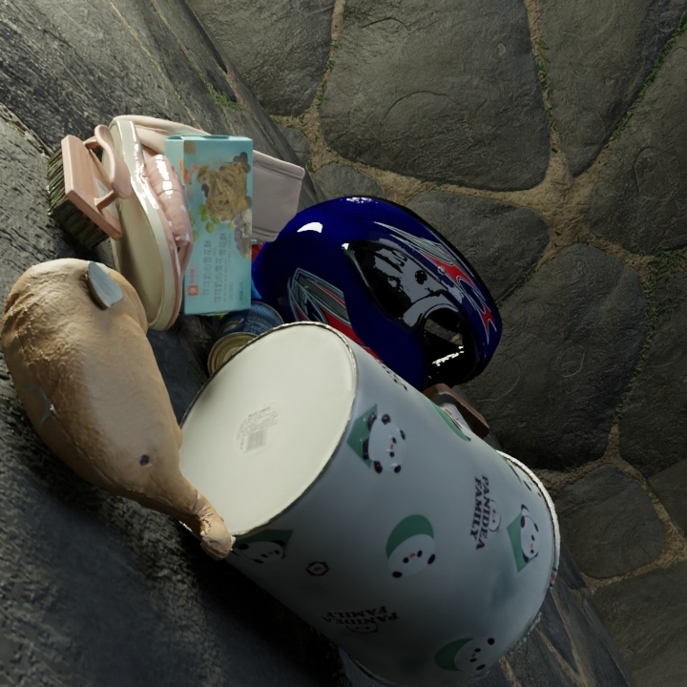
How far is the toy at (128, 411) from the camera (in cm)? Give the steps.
Edges: (96, 262), (210, 553)
Real size across the view ≈ 20.6 cm
Size in the image = √((210 − 96)² + (553 − 262)²) = 313 px
Focal length ≈ 880 px
Depth = focal length × real size ÷ size in the image = 880 × 20.6 ÷ 313 = 57.9 cm
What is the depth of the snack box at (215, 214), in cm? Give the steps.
Edges: (209, 135), (209, 315)
Real size across the view ≈ 17.9 cm
Size in the image = 315 − 135 = 180 px
Depth = focal length × real size ÷ size in the image = 880 × 17.9 ÷ 180 = 87.5 cm
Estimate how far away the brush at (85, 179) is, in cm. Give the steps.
Edges: (97, 125), (96, 246)
Real size across the view ≈ 11.2 cm
Size in the image = √((97 − 96)² + (246 − 125)²) = 121 px
Depth = focal length × real size ÷ size in the image = 880 × 11.2 ÷ 121 = 81.5 cm
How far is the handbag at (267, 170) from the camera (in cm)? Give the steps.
Edges: (126, 115), (274, 240)
Real size across the view ≈ 22.2 cm
Size in the image = √((274 − 126)² + (240 − 115)²) = 194 px
Depth = focal length × real size ÷ size in the image = 880 × 22.2 ÷ 194 = 100.7 cm
